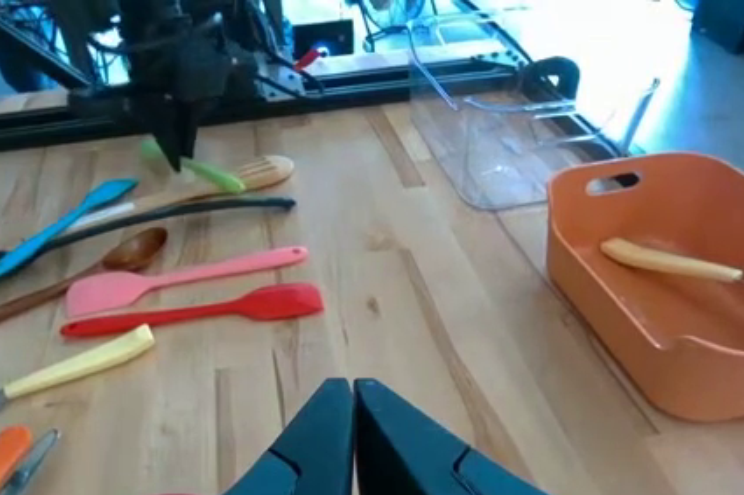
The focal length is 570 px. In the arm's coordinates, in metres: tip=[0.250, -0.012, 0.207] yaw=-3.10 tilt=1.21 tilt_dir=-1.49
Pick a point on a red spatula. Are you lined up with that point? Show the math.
Red spatula: at (284, 299)
Going straight down, the gripper lands: below the image
Error right in the image ≈ -0.053 m
Error up in the image ≈ 0.281 m
Image right, in the arm's axes = (cos(yaw), sin(yaw)) = (cos(-3.10), sin(-3.10)) = (-0.999, -0.042)
Image up, in the arm's axes = (-sin(yaw), cos(yaw)) = (0.042, -0.999)
Move = error right × image right + error up × image up = -0.053 × (-0.999, -0.042) + 0.281 × (0.042, -0.999) = (0.065, -0.278) m
Target = tip + move = (0.250, -0.012) + (0.065, -0.278) = (0.315, -0.290) m
Distance to move = √(0.065² + (-0.278)²) = 0.285 m
Lined up (within 0.02 m)? 0.285 ≥ 0.02, so no
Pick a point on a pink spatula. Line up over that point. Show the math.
Pink spatula: at (105, 291)
Going straight down, the gripper lands: below the image
Error right in the image ≈ -0.205 m
Error up in the image ≈ 0.301 m
Image right, in the arm's axes = (cos(yaw), sin(yaw)) = (cos(-3.10), sin(-3.10)) = (-0.999, -0.042)
Image up, in the arm's axes = (-sin(yaw), cos(yaw)) = (0.042, -0.999)
Move = error right × image right + error up × image up = -0.205 × (-0.999, -0.042) + 0.301 × (0.042, -0.999) = (0.217, -0.292) m
Target = tip + move = (0.250, -0.012) + (0.217, -0.292) = (0.467, -0.304) m
Distance to move = √(0.217² + (-0.292)²) = 0.364 m
Lined up already (within 0.02 m)? 0.364 ≥ 0.02, so no
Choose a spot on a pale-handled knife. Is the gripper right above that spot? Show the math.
Pale-handled knife: at (132, 343)
Going straight down, the gripper lands: below the image
Error right in the image ≈ -0.164 m
Error up in the image ≈ 0.233 m
Image right, in the arm's axes = (cos(yaw), sin(yaw)) = (cos(-3.10), sin(-3.10)) = (-0.999, -0.042)
Image up, in the arm's axes = (-sin(yaw), cos(yaw)) = (0.042, -0.999)
Move = error right × image right + error up × image up = -0.164 × (-0.999, -0.042) + 0.233 × (0.042, -0.999) = (0.174, -0.226) m
Target = tip + move = (0.250, -0.012) + (0.174, -0.226) = (0.424, -0.238) m
Distance to move = √(0.174² + (-0.226)²) = 0.285 m
Lined up (within 0.02 m)? 0.285 ≥ 0.02, so no
